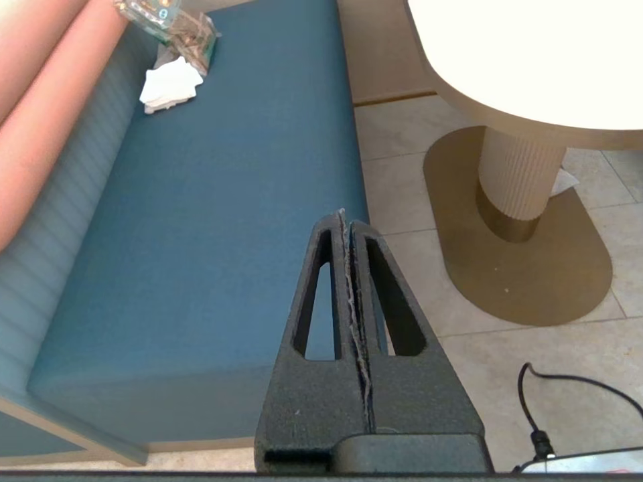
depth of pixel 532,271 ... 43.4 in
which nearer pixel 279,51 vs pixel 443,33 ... pixel 443,33
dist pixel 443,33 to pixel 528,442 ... 32.0 in
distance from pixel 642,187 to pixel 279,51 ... 40.8 in
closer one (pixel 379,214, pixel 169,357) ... pixel 169,357
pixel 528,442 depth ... 35.2 in
